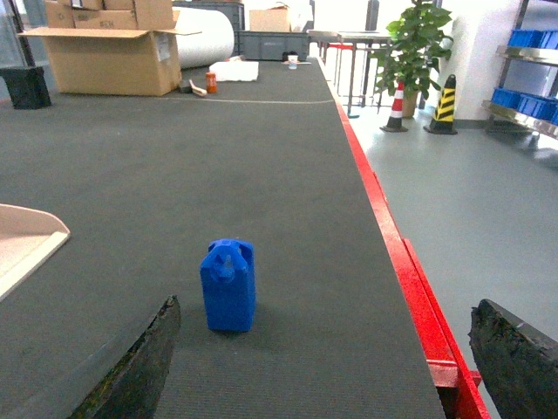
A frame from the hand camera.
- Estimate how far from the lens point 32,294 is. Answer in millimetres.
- 406 millimetres
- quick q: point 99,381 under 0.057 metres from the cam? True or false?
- false
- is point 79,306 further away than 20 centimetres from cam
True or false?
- true
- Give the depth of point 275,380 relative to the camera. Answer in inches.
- 12.1 inches
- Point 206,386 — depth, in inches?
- 11.9 inches
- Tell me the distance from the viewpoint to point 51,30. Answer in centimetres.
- 130.8 centimetres
